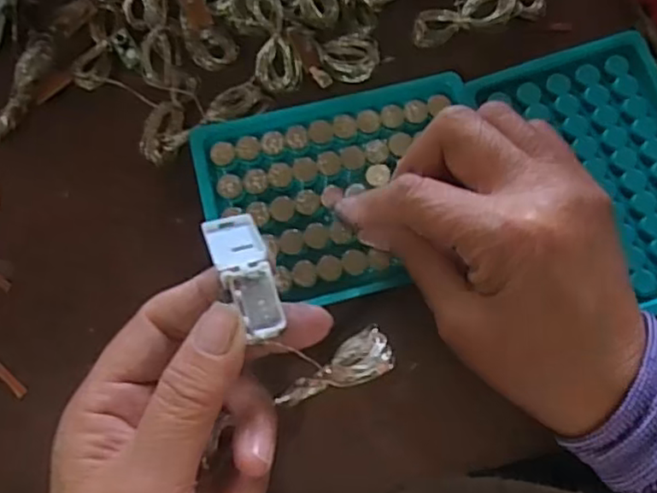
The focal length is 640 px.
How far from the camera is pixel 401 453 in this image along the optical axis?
28.0cm

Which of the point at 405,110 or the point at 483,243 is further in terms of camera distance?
the point at 405,110

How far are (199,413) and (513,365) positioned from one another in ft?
0.367

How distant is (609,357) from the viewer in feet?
0.734

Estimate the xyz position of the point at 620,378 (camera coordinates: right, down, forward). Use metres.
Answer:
(0.104, 0.047, 0.224)

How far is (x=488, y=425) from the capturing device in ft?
0.903

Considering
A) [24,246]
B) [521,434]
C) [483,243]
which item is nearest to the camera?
[483,243]

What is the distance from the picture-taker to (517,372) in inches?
9.09

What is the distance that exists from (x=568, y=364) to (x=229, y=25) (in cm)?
22.3

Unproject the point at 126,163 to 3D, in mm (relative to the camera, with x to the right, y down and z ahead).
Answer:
(-98, -40, 312)

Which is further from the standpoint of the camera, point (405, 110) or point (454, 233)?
point (405, 110)

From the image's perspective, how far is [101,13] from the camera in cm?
32.4

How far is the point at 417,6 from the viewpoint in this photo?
0.327 meters

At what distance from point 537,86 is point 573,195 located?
0.360ft

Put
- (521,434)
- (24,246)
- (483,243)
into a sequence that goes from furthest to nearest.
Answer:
(24,246) → (521,434) → (483,243)

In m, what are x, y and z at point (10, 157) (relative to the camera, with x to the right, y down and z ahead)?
(-0.156, -0.044, 0.314)

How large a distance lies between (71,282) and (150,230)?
0.145 feet

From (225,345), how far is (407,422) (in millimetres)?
105

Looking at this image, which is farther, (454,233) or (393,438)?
(393,438)

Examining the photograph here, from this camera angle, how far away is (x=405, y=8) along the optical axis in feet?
1.076

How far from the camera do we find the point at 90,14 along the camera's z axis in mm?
323

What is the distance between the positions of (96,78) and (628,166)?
265 millimetres

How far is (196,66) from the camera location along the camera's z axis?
319 millimetres
